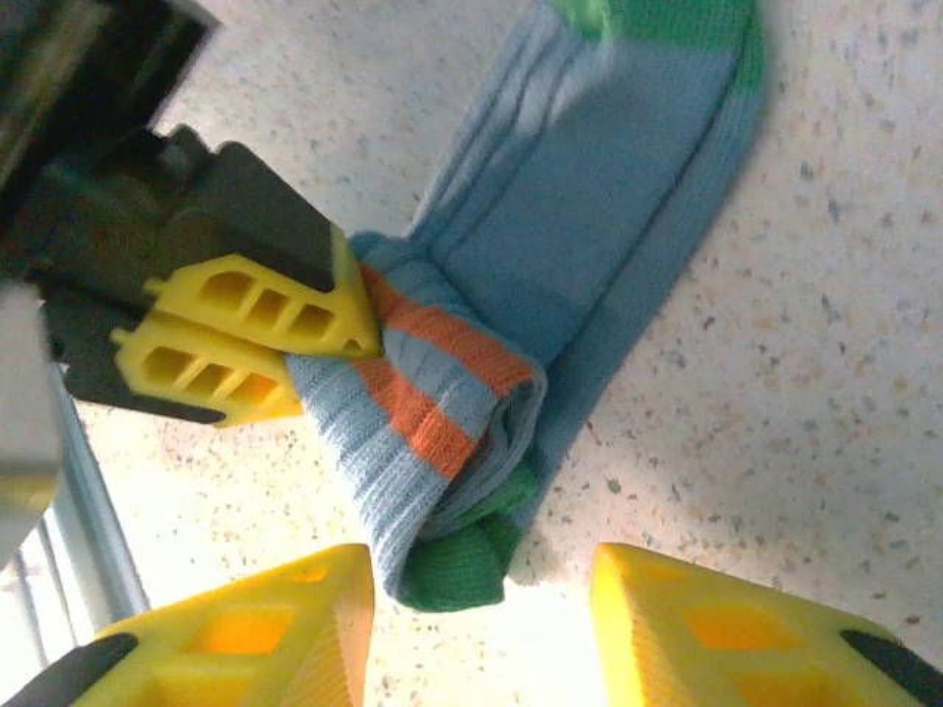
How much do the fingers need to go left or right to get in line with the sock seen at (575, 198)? 2.7cm right
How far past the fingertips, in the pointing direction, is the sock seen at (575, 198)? 10.1cm
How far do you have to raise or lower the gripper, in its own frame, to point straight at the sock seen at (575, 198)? 4.1cm up
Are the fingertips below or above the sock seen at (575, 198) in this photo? below
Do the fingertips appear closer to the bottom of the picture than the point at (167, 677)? no
